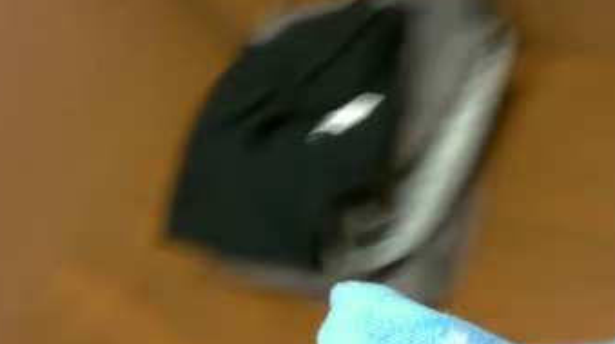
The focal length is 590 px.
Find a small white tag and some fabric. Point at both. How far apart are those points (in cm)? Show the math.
Small white tag: pixel (354, 113), depth: about 41.9 cm
Fabric: pixel (292, 136), depth: about 45.3 cm
Difference in the image plane: about 4.8 cm
Depth difference = 45.3 - 41.9 = 3.4 cm
Distance = sqrt(difference in the image plane^2 + depth difference^2) = sqrt(4.8^2 + 3.4^2) = 5.9 cm
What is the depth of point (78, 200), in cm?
75.3
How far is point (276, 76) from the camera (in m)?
0.50
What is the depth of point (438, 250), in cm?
40.7
